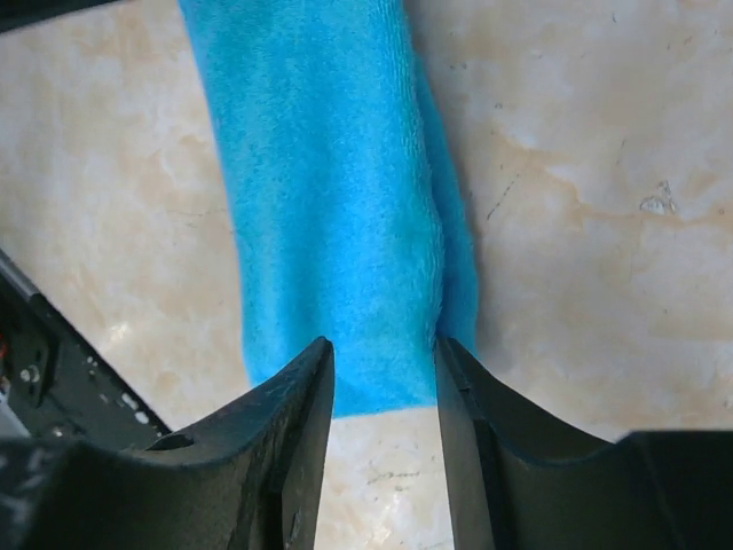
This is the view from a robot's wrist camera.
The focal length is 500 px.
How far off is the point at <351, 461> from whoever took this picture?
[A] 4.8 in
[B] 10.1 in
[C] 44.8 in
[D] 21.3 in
B
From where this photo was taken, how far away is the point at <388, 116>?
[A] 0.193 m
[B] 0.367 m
A
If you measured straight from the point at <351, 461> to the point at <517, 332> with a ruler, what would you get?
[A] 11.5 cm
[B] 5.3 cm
A
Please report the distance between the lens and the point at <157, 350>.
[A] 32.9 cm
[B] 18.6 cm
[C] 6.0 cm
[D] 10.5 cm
A
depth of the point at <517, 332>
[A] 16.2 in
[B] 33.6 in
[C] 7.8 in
C
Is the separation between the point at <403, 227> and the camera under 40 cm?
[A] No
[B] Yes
B
